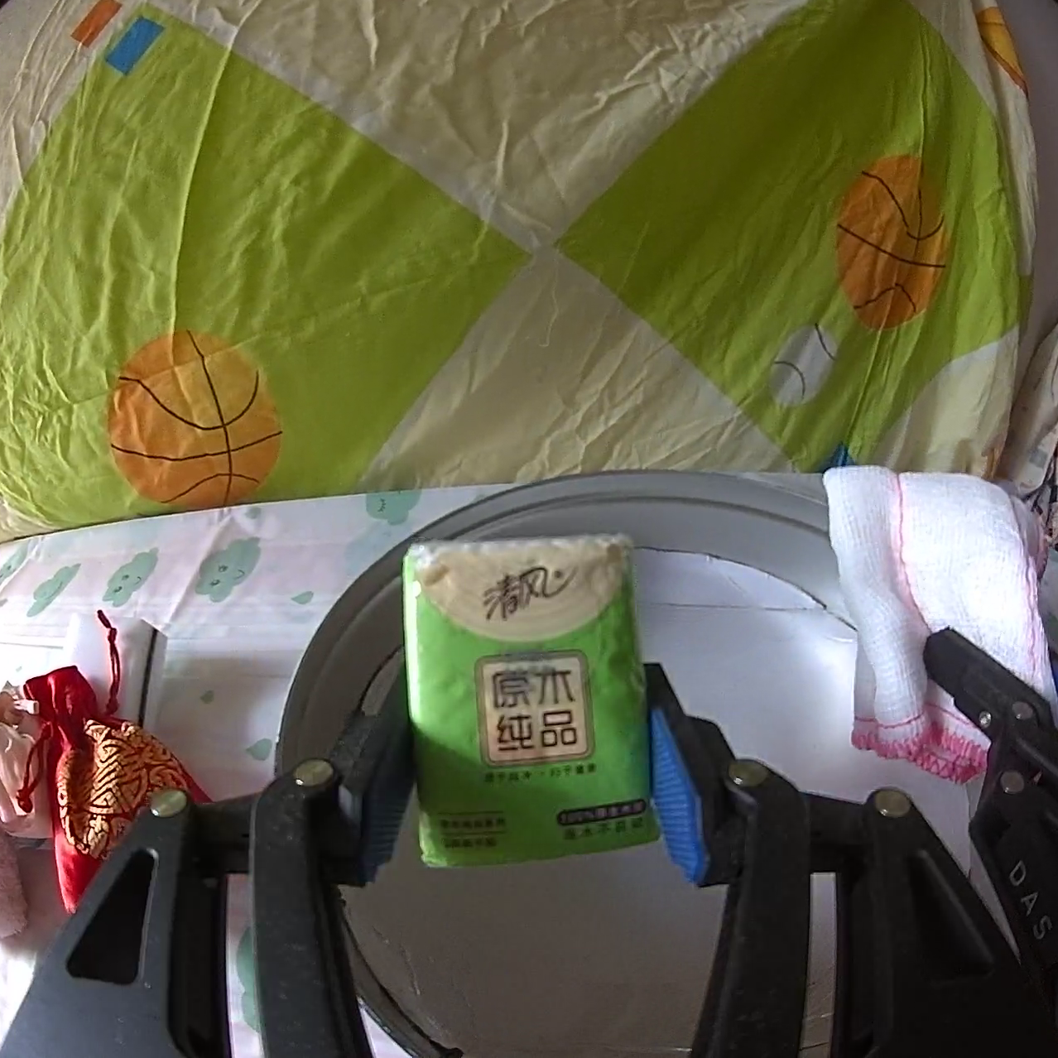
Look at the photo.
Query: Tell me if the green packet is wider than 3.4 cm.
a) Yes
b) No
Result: a
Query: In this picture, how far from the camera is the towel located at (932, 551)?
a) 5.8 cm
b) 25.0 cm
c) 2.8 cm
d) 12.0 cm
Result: d
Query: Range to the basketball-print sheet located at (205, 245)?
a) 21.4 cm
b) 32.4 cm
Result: a
